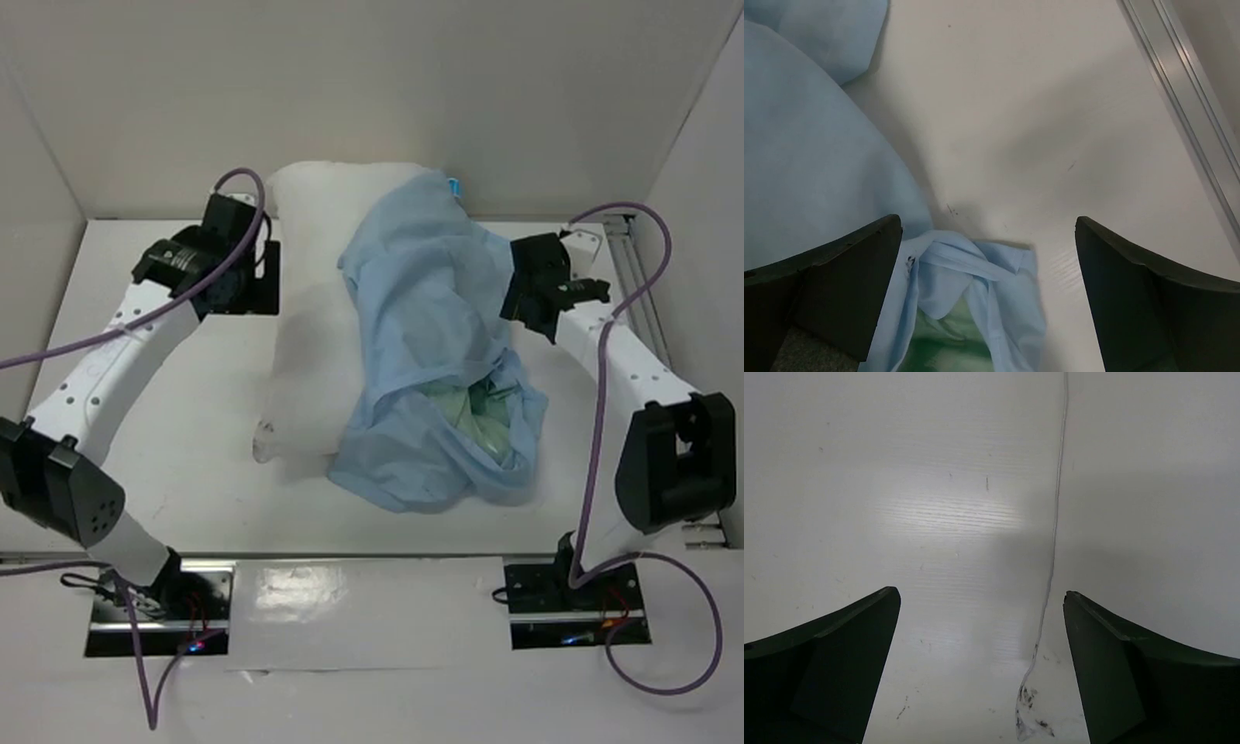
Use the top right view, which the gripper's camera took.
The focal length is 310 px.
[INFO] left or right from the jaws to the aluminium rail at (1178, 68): Right.
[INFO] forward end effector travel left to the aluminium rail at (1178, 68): 0.203 m.
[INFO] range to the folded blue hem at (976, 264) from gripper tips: 0.118 m.
